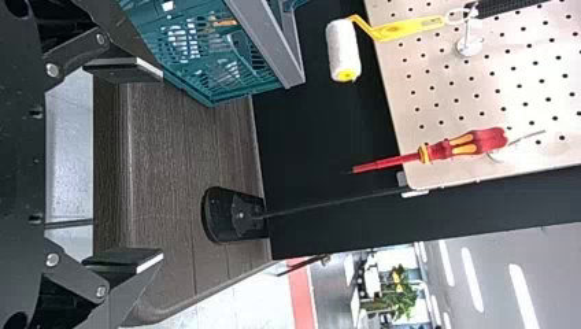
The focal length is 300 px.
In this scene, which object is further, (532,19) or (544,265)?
(544,265)

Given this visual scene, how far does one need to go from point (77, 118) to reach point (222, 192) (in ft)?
2.88

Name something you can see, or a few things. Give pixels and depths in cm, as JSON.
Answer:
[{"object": "paint roller", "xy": [340, 48], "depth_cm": 41.2}]

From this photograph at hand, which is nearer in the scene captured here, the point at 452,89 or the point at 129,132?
the point at 129,132

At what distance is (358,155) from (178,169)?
1.065 ft

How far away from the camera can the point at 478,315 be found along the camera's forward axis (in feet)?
3.64

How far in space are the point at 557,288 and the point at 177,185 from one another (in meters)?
1.35

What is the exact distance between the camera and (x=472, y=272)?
113.4 cm

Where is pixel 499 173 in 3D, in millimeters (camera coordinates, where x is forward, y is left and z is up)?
(429, -297, -15)

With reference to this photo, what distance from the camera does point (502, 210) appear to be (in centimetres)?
46.4

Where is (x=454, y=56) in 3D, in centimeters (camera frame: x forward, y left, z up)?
(46.8, -25.2, 16.9)

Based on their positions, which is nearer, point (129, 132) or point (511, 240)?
point (129, 132)

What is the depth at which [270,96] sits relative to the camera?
0.63m

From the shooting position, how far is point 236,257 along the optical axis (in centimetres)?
45.5

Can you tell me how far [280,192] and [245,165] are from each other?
9.3 centimetres

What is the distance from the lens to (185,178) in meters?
0.37

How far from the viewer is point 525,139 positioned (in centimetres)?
42.5

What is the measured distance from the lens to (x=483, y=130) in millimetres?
348
